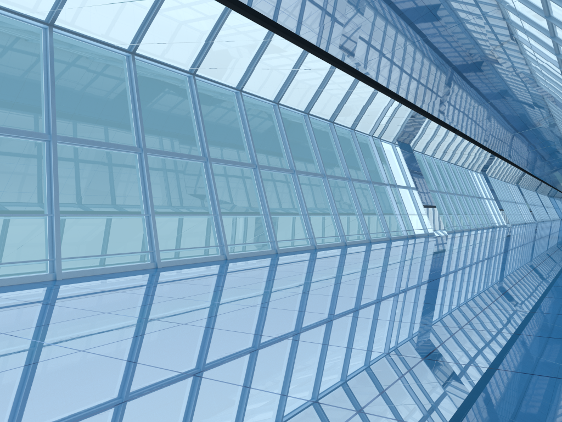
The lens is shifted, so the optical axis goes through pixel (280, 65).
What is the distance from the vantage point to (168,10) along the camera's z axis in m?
6.86

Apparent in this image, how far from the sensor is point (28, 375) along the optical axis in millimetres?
2646

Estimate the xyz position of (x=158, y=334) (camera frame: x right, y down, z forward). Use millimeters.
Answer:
(-938, 2049, 3553)

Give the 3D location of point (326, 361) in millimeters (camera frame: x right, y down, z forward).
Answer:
(278, 1792, 2823)

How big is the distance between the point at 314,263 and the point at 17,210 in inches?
2195

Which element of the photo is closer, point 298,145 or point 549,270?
point 549,270

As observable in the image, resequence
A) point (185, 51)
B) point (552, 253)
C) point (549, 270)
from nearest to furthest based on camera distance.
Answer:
1. point (549, 270)
2. point (185, 51)
3. point (552, 253)

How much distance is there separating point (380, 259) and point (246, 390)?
7.99m

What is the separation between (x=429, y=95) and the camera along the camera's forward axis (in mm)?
11431

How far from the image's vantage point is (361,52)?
27.4 ft

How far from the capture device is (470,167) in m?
35.3

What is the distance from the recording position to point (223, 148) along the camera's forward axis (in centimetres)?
4640

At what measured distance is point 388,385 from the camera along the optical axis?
94.6 inches

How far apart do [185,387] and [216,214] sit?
331 inches

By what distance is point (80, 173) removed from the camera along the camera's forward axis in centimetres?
5358

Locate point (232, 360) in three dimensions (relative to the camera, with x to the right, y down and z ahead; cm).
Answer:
(-30, 181, 286)

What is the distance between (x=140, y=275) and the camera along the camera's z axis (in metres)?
7.41

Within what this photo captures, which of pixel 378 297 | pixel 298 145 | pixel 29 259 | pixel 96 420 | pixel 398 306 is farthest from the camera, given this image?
pixel 29 259

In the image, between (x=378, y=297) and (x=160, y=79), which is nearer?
(x=378, y=297)

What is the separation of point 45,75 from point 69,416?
24.6 feet

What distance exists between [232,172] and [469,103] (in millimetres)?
34529

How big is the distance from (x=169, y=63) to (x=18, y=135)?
13.5 ft

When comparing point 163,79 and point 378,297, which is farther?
point 163,79
